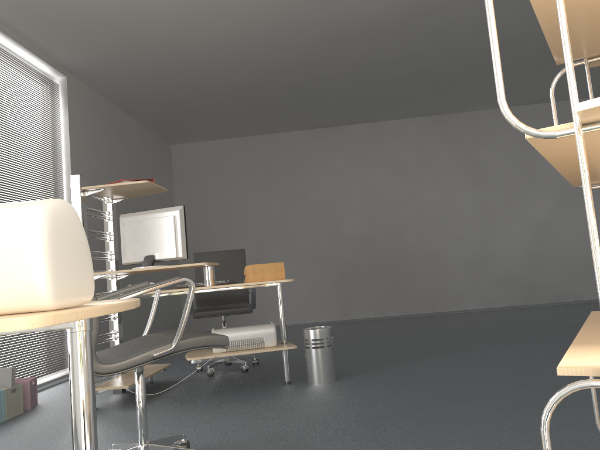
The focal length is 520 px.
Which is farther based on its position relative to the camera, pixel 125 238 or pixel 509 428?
pixel 125 238

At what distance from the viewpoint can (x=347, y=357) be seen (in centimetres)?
457

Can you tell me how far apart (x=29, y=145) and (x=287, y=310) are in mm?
4451

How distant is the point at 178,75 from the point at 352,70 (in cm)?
192

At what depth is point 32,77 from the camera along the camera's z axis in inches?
186

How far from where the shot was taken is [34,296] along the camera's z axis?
67cm

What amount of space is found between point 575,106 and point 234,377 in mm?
3941

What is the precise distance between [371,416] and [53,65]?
14.3 ft

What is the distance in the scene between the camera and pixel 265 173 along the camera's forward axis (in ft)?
26.6

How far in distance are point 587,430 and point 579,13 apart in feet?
6.41

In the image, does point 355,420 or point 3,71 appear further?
point 3,71

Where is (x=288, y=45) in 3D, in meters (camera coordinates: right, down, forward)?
(-0.11, -1.76, 5.08)

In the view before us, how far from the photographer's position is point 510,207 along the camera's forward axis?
7.71 meters

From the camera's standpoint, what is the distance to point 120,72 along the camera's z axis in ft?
17.6

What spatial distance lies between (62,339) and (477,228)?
574cm

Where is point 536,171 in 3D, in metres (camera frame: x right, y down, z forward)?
(3.51, -0.79, 7.72)

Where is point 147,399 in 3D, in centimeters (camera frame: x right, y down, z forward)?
(-104, 120, 356)

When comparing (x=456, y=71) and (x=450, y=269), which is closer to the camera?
(x=456, y=71)

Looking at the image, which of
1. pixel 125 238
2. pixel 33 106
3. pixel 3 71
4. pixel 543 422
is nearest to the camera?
pixel 543 422

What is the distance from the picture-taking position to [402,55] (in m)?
5.57

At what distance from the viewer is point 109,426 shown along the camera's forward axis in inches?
115

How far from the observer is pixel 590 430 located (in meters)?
2.17

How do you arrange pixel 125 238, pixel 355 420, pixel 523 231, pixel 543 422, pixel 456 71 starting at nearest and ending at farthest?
pixel 543 422 → pixel 355 420 → pixel 125 238 → pixel 456 71 → pixel 523 231
